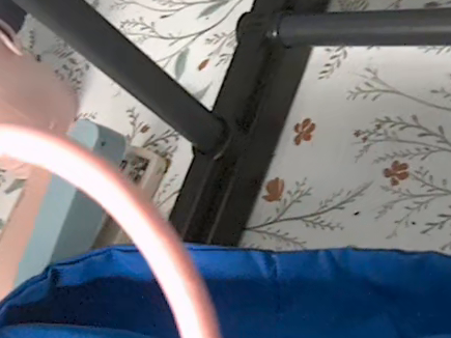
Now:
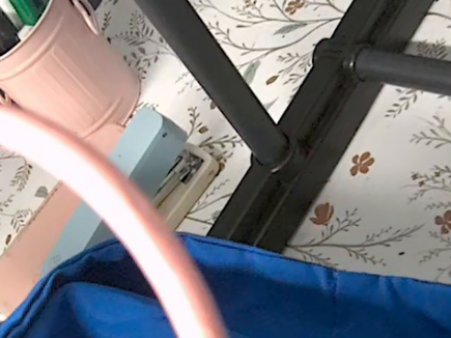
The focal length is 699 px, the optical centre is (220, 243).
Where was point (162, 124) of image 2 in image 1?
[99, 134]
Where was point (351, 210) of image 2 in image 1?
[301, 181]
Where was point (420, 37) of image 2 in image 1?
out of view
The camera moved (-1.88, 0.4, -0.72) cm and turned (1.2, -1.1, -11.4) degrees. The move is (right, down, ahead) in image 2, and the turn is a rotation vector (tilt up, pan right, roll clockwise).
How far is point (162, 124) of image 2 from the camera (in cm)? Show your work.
Match in image 1: (99, 134)
Lens distortion: small, but non-square pixels can throw off triangulation
Depth: about 47.1 cm
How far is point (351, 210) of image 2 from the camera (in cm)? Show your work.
Match in image 1: (301, 181)
Lens distortion: small, but non-square pixels can throw off triangulation
Depth: about 43.6 cm
